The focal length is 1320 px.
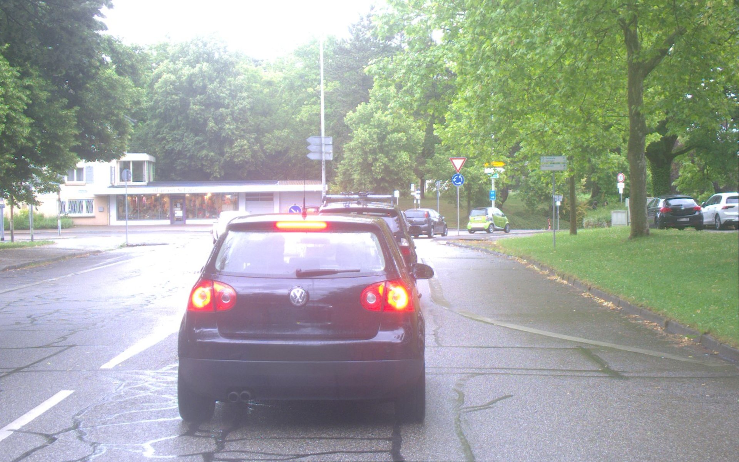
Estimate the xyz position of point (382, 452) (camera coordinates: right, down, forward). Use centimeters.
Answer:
(10, 143, 841)

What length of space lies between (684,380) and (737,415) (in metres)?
1.98

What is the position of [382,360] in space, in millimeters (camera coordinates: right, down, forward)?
(96, 864, 8564)

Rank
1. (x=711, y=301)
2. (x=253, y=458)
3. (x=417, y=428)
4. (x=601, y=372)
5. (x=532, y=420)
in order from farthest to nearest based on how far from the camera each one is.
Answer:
(x=711, y=301) → (x=601, y=372) → (x=532, y=420) → (x=417, y=428) → (x=253, y=458)

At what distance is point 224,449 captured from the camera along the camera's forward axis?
8.44m

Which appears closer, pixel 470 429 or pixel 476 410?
pixel 470 429

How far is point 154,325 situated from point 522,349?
5177 mm

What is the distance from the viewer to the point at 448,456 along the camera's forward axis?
820cm

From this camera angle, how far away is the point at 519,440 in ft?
28.7

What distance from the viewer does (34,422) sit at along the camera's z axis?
9309mm

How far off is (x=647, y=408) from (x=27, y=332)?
895 cm

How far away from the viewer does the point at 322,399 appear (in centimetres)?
854

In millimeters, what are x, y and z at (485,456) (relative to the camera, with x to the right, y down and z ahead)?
(735, 1417, 8157)

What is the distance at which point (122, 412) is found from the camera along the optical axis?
978cm

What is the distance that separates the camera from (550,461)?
26.4 ft

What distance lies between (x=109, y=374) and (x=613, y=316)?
938 cm

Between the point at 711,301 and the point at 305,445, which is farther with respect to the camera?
the point at 711,301

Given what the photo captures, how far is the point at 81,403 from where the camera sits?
33.9 feet

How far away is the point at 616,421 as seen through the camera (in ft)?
31.5

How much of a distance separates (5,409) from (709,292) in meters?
13.3

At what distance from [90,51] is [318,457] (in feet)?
47.4

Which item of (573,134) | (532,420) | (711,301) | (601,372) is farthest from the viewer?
(573,134)

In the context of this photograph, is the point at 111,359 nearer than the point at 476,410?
No
